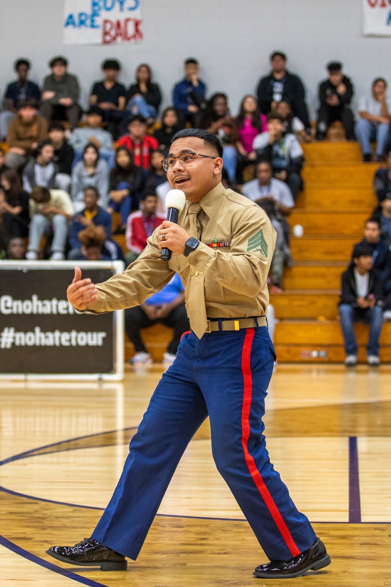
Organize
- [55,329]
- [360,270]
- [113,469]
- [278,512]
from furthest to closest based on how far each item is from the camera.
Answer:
1. [360,270]
2. [55,329]
3. [113,469]
4. [278,512]

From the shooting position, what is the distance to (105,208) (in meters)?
12.9

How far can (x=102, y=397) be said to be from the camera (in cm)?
857

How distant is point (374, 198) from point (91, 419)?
780 centimetres

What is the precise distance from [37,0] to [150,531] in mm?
13976

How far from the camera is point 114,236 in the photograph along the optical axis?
42.7 ft

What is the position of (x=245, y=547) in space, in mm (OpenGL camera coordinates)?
(216, -1100, -3929)

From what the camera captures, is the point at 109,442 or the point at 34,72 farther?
the point at 34,72

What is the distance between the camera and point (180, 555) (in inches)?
150

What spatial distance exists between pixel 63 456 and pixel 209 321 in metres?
2.71

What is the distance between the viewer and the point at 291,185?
44.4ft

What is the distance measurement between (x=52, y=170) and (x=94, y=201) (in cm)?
142

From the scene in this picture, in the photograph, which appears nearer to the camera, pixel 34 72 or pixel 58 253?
pixel 58 253

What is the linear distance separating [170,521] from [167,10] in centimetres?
1336

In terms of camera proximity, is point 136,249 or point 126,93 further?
point 126,93

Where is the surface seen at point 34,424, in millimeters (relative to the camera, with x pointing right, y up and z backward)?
(-1258, -1025, -7067)

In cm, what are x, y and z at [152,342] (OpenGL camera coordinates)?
(-55, -63, -1166)

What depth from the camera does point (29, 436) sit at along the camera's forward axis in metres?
6.57

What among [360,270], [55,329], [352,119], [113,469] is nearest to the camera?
[113,469]

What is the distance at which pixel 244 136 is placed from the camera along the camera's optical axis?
46.4 ft

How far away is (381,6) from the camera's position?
15990mm

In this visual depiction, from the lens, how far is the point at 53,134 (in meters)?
13.6

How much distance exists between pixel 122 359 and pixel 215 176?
239 inches
